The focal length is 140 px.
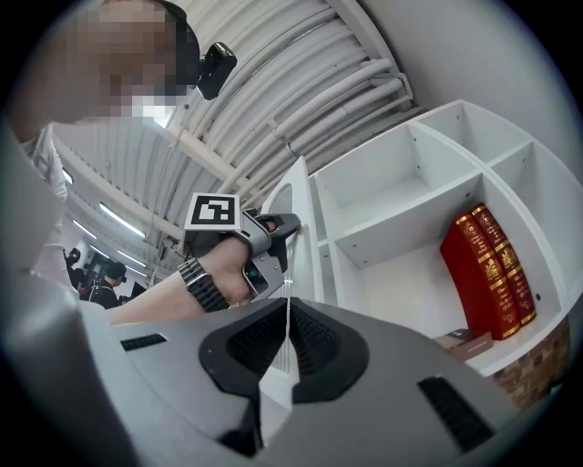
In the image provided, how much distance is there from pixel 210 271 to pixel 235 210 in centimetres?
8.0

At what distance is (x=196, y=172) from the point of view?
1.494m

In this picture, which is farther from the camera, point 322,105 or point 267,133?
point 267,133

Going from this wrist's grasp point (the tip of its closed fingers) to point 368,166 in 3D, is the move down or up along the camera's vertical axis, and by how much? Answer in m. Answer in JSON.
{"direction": "up", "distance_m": 0.306}

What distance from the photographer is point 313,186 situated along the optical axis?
1.779 feet

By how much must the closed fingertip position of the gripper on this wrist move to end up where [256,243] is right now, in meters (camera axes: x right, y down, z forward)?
(-0.035, -0.038, 0.055)

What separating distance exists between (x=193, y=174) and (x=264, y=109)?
3.995 ft

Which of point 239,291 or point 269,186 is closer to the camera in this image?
point 239,291

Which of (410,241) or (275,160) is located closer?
(410,241)

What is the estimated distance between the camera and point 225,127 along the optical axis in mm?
1104

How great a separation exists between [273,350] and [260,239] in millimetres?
117

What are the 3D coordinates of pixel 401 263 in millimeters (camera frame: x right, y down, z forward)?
(352, 101, 369)

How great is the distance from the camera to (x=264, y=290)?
156 millimetres

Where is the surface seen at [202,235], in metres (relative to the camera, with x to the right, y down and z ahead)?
(-0.107, 0.005, 0.148)

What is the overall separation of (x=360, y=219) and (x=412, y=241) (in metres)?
0.250

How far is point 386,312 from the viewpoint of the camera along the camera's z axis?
0.332 m

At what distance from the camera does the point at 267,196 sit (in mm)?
1400

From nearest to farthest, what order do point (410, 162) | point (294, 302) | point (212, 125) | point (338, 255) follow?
point (294, 302) → point (338, 255) → point (410, 162) → point (212, 125)

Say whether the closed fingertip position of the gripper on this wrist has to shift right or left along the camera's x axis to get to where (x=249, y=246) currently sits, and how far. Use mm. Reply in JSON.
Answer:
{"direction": "left", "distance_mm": 45}

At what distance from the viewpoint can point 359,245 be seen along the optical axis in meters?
0.327

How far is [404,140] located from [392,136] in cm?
5.4

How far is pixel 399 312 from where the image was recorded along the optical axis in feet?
1.014

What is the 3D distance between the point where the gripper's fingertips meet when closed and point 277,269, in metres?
0.073

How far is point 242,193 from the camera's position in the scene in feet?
4.301

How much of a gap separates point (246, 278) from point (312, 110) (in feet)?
3.464

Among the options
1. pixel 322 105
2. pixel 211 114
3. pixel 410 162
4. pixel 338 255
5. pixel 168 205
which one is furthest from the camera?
pixel 168 205

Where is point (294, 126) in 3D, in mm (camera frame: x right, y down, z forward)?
(22, -744, 832)
